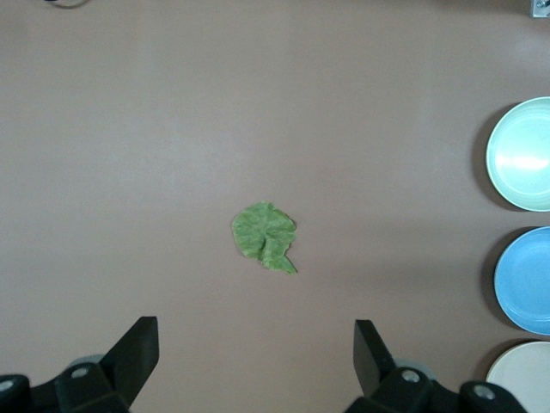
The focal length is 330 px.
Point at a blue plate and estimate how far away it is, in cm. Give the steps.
Position in the image: (526, 280)
Edge pixels: (521, 235), (521, 327)
Size in pixels = 327 - 235 = 92 px
Real size ≈ 16.9 cm
Distance from the camera = focal length · real size / size in pixels = 330 · 16.9 / 92 = 60.6 cm
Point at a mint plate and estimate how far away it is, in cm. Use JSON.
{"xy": [521, 154], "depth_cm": 59.1}
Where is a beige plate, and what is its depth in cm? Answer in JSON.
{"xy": [521, 375], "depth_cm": 61.4}
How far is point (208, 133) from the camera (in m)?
0.618
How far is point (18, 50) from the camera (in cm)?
62.0
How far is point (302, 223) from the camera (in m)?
0.622
